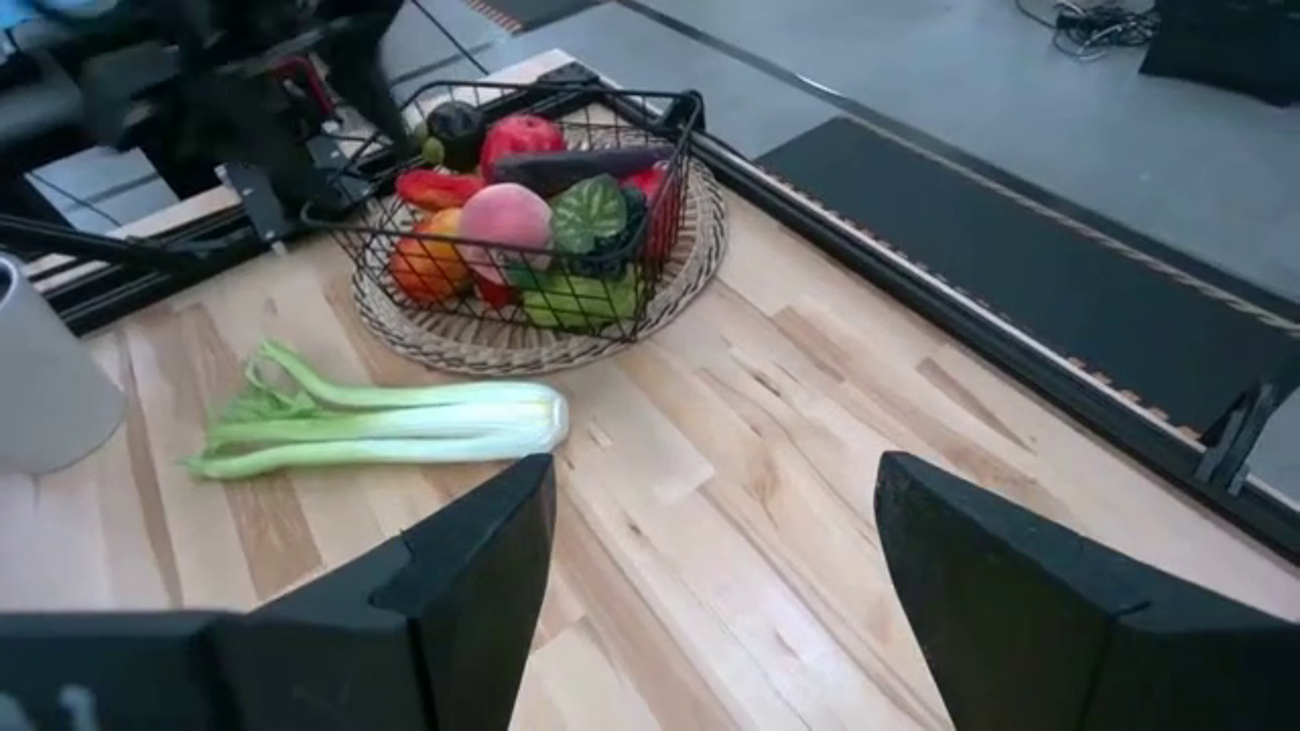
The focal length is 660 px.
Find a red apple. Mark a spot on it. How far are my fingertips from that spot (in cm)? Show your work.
Where the fingertips would meet: pixel (724, 478), depth ≈ 10.9 cm
Red apple: pixel (525, 139), depth ≈ 59.8 cm
Ahead = object depth - fingertip depth = 59.8 - 10.9 = 48.9 cm
Right of the fingertips ≈ -13.3 cm
Down from the fingertips ≈ -22.5 cm
Total distance = √(ahead² + right² + down²) = √(48.9² + (-13.3)² + (-22.5)²) = 55.4 cm
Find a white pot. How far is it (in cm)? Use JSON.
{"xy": [37, 386], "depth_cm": 50.2}
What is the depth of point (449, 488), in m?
0.496
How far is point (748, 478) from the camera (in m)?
0.477
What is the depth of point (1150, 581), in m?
0.064
